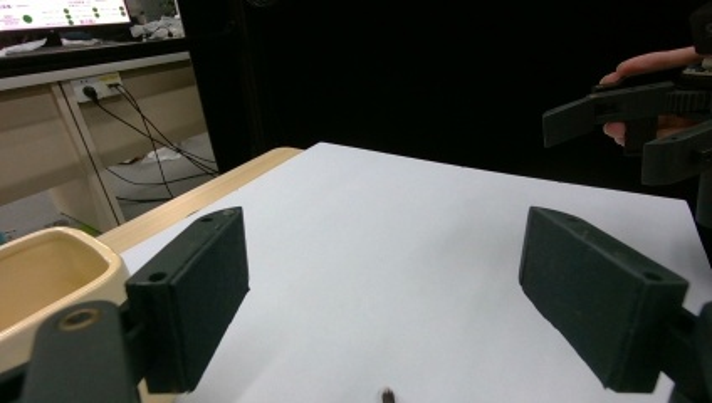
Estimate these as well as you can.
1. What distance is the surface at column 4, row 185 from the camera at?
approximately 4ft
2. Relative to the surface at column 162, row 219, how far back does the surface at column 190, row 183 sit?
approximately 5ft
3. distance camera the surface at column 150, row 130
approximately 5ft
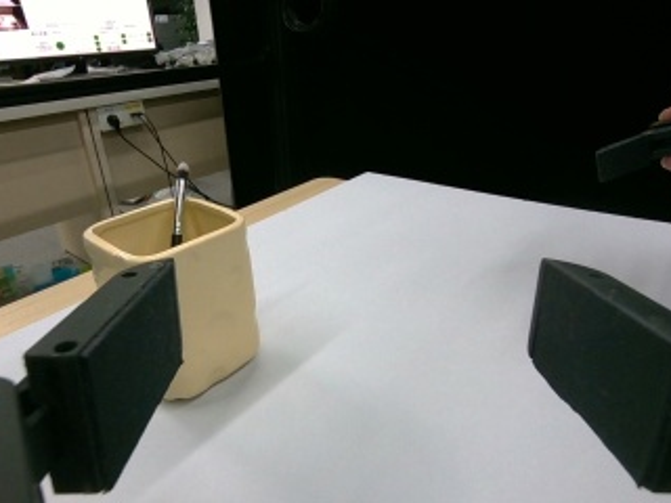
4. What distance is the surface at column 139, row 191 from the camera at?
approximately 6ft
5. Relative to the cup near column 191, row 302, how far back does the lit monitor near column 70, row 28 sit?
approximately 4ft
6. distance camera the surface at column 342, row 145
approximately 5ft
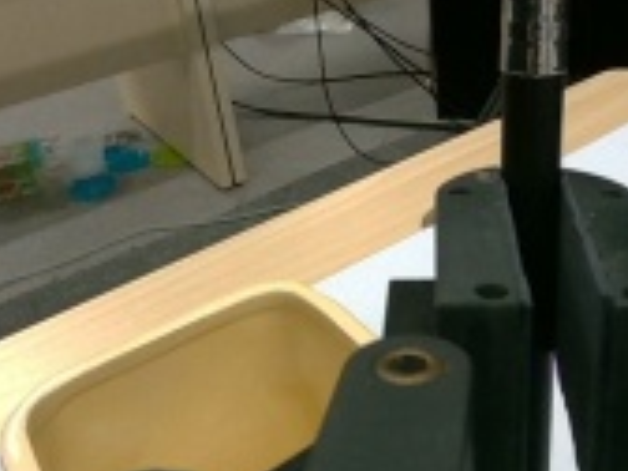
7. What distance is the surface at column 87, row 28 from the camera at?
approximately 5ft
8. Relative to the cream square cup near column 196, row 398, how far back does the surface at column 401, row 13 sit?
approximately 6ft
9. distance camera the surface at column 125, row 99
approximately 7ft
